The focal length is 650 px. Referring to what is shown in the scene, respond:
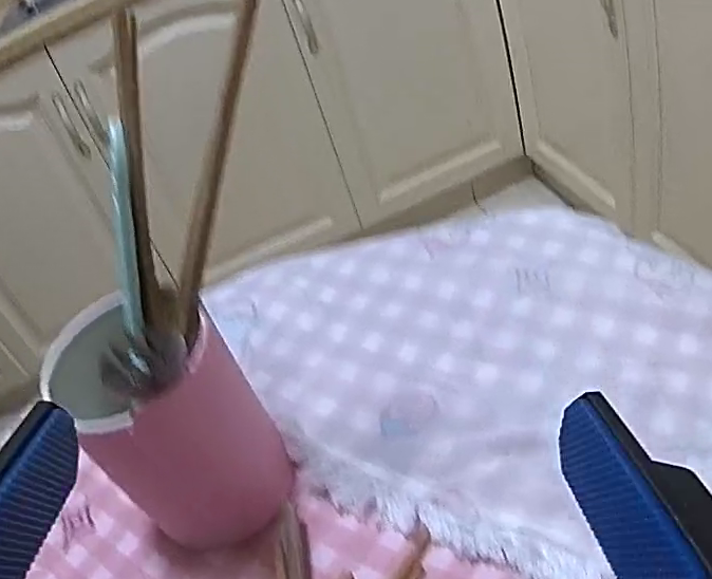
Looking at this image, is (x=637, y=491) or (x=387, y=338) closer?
(x=637, y=491)

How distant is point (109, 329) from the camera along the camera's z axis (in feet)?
0.945

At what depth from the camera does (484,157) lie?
147.5 centimetres

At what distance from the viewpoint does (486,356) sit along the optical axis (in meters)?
0.340

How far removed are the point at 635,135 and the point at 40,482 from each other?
43.97 inches

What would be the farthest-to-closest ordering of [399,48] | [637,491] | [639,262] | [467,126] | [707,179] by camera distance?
[467,126]
[399,48]
[707,179]
[639,262]
[637,491]

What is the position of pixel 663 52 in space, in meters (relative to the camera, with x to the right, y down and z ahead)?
(0.459, -0.337, 0.840)

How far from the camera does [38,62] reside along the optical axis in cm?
100.2

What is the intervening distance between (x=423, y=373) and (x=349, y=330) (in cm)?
5.9

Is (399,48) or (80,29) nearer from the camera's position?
(80,29)

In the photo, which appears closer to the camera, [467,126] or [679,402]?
[679,402]

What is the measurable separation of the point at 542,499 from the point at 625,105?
925 mm

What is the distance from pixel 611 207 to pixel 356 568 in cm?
112.6

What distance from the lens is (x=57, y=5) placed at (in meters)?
1.014

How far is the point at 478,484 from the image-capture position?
28.8 centimetres

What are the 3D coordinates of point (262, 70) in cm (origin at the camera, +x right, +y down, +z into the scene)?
(-17.3, -40.8, 116.2)

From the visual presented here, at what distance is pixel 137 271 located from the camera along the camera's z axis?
263 mm

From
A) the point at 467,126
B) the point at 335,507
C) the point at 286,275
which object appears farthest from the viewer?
the point at 467,126

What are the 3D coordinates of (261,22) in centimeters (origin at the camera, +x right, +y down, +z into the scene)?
(-17.0, -48.2, 110.7)

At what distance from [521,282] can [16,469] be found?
31.8cm

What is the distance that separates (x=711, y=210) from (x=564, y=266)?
0.711 metres

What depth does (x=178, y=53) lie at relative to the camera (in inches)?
42.79

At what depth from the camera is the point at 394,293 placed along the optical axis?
1.296 feet
